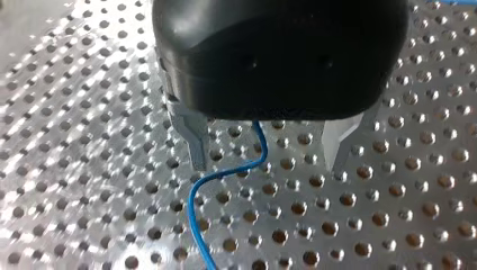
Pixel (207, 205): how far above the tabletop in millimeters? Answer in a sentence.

It's 0 mm up.

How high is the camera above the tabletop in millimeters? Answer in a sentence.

The camera is at 200 mm.

